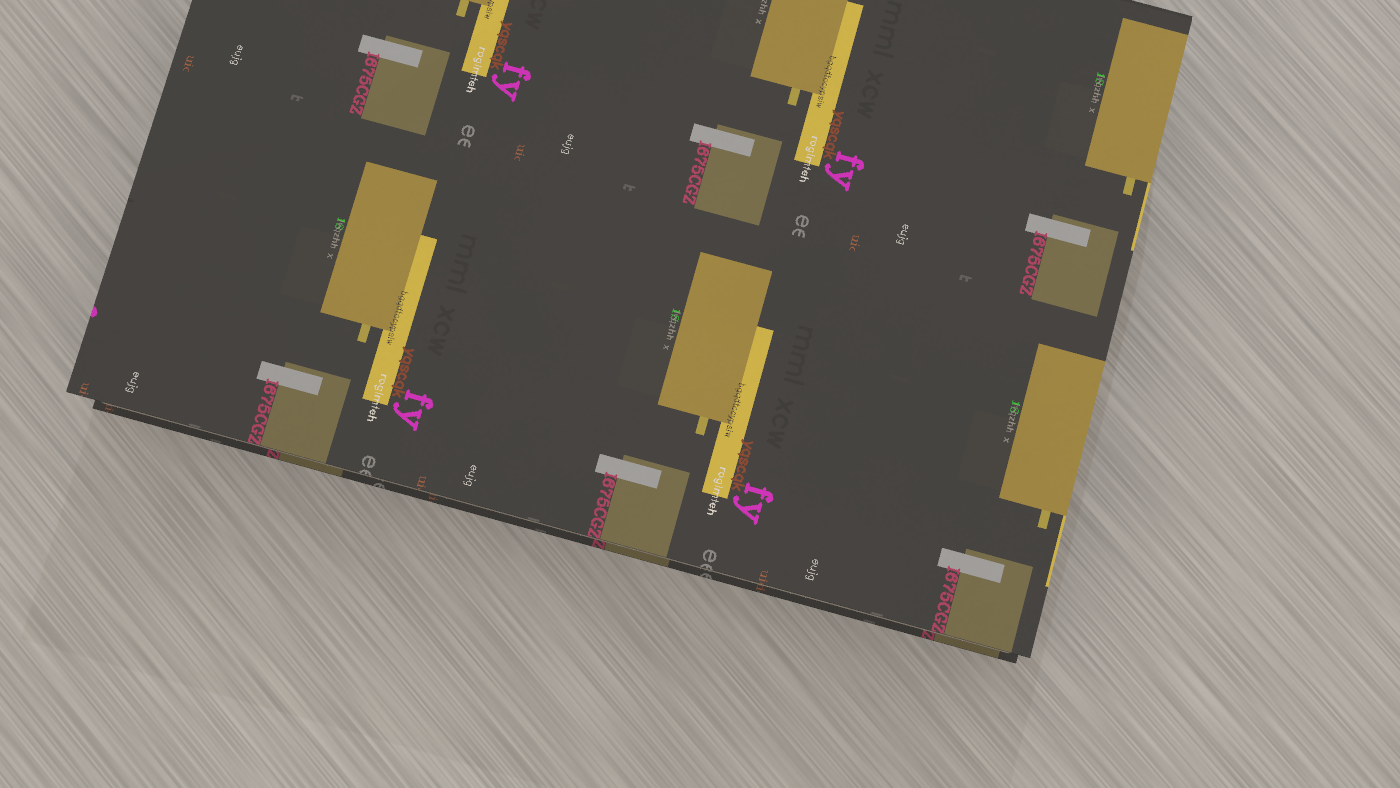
- How far is the book at pixel column 659, row 273 from me, looking through this camera? Tell me briefly.
- Roughly 47.8 centimetres from the viewpoint.
- Measure the straight-line distance from the book at pixel column 659, row 273 to the spot at pixel column 818, row 270. Tell me briefly.
- Looks like 3.1 centimetres.
- If I'm looking through this camera, how far away is the spot at pixel column 818, row 270? Tell me briefly.
- Roughly 47.8 centimetres from the viewpoint.
